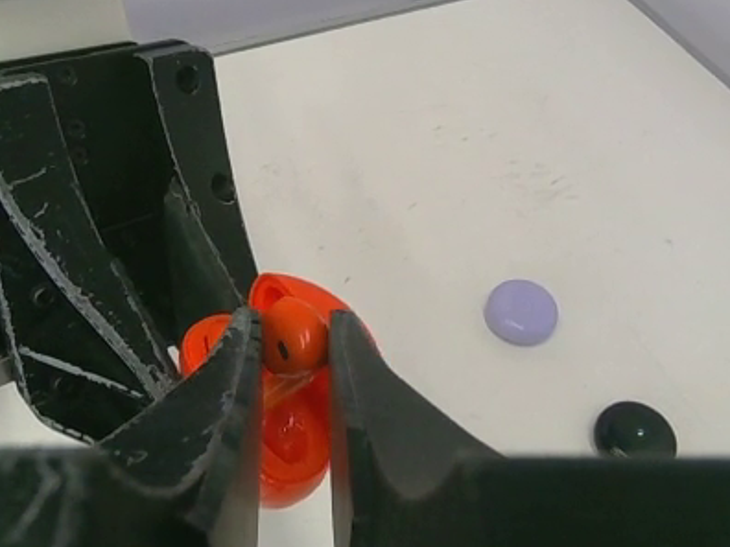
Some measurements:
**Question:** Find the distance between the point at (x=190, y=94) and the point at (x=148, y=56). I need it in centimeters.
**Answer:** 1.6 centimeters

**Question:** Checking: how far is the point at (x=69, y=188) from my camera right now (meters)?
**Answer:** 0.178 meters

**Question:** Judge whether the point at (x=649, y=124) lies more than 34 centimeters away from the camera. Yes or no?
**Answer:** Yes

